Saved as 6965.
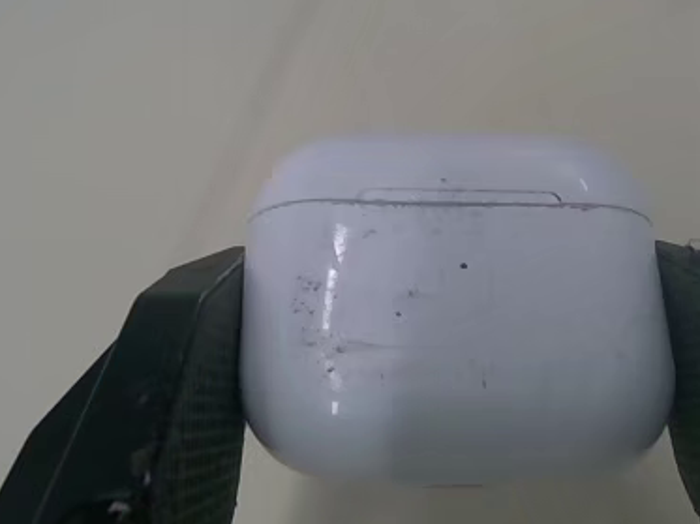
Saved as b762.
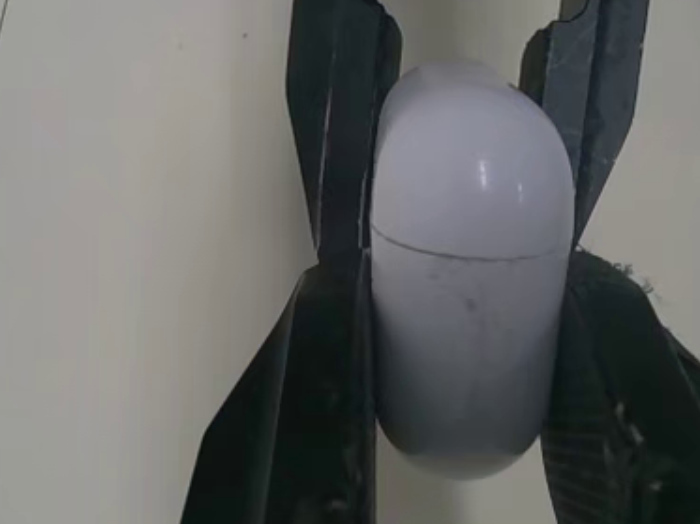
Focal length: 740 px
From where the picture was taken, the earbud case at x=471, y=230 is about 7 centimeters away.
